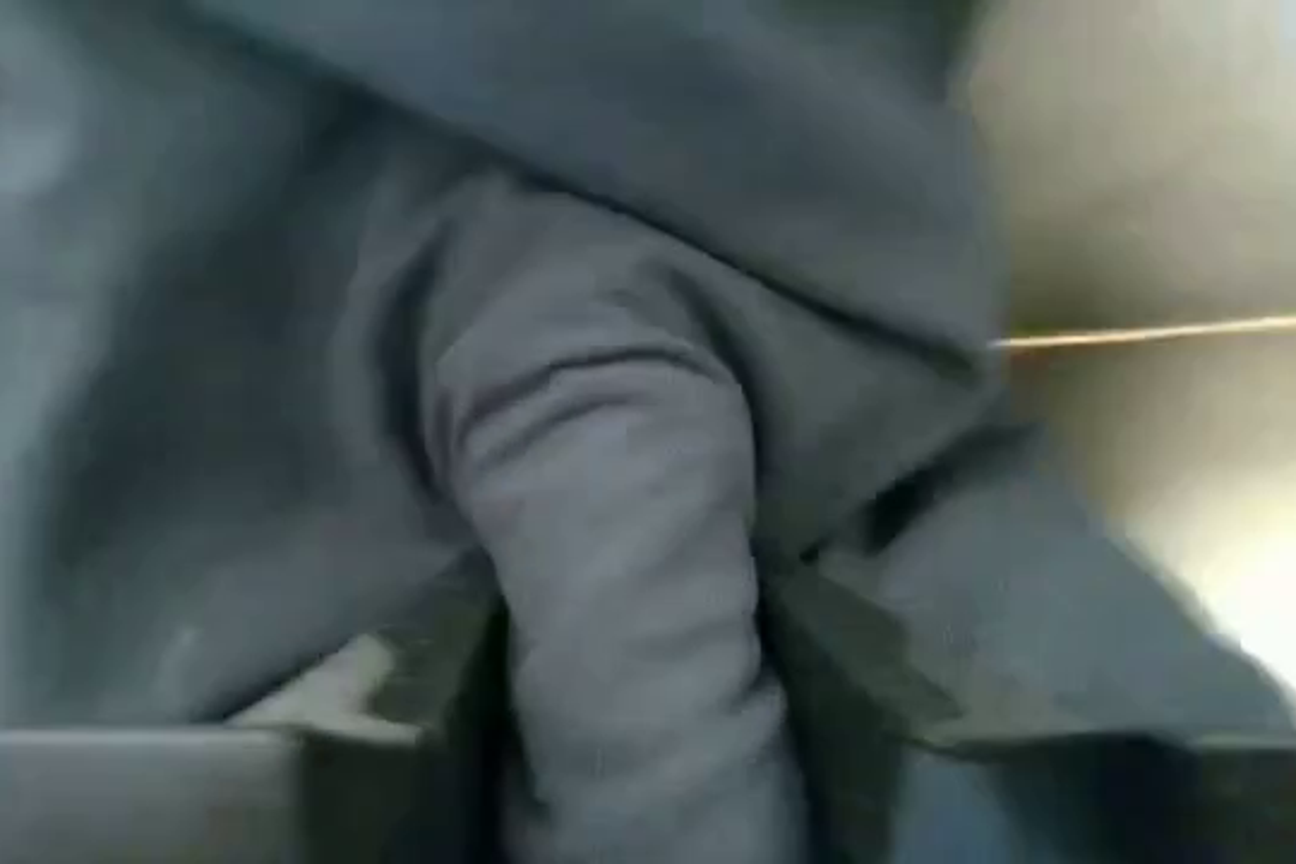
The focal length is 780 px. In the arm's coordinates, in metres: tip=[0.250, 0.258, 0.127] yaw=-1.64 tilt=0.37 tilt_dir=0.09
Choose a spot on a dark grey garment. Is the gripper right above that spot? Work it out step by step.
Dark grey garment: at (610, 651)
Where the gripper would land: (627, 575)
Gap right in the image ≈ -0.003 m
Gap up in the image ≈ -0.002 m
Image right, in the arm's axes = (cos(yaw), sin(yaw)) = (cos(-1.64), sin(-1.64)) = (-0.069, -0.998)
Image up, in the arm's axes = (-sin(yaw), cos(yaw)) = (0.998, -0.069)
Move = gap right * image right + gap up * image up = -0.003 * (-0.069, -0.998) + (-0.002) * (0.998, -0.069) = (-0.002, 0.003) m
Goal = tip + move = (0.250, 0.258) + (-0.002, 0.003) = (0.248, 0.261) m
Distance to move = sqrt((-0.002)^2 + 0.003^2) = 0.004 m
Lined up (within 0.02 m)? 0.004 < 0.02, so yes
